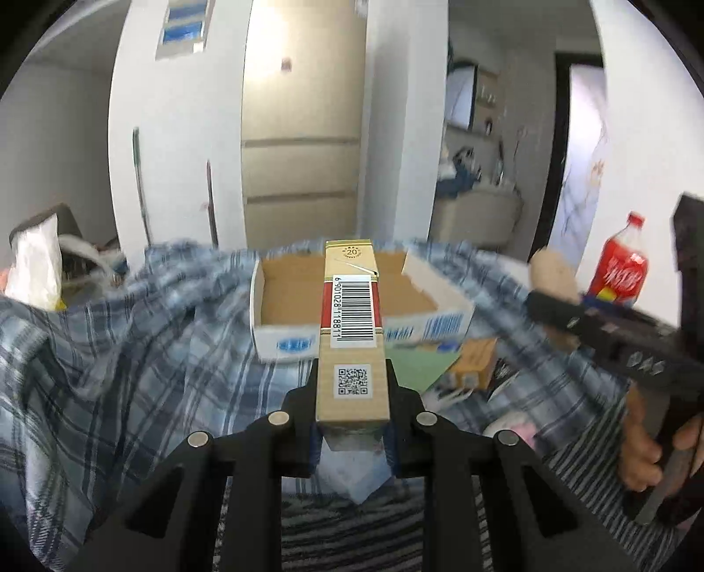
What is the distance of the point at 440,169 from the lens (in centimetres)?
136.9

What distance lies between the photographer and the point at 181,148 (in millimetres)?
1163

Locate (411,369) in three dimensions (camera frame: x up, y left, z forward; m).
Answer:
(-0.060, -0.048, 0.213)

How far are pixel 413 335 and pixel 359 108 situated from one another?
1.101m

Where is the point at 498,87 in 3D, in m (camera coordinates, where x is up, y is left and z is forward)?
(1.740, -1.220, 1.488)

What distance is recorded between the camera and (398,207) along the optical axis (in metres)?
1.382

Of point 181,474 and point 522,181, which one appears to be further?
point 522,181

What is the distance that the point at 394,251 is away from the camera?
1.456ft

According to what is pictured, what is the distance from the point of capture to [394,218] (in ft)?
4.697

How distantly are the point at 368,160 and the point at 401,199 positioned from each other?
0.440 meters

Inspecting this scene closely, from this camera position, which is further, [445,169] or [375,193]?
[375,193]

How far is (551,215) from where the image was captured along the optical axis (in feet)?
5.124

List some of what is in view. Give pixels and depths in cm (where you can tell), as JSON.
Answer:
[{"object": "red bottle", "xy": [623, 269]}, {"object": "white bag", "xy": [38, 260]}, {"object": "open box", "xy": [282, 308], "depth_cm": 33.6}, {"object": "plaid shirt", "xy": [110, 352]}, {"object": "pack", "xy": [352, 335], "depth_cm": 9.7}]

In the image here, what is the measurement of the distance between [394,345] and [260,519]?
26.0 cm

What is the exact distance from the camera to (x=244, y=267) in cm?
42.6

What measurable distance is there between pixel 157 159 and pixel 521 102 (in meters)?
2.659

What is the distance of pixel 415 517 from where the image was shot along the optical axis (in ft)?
0.376
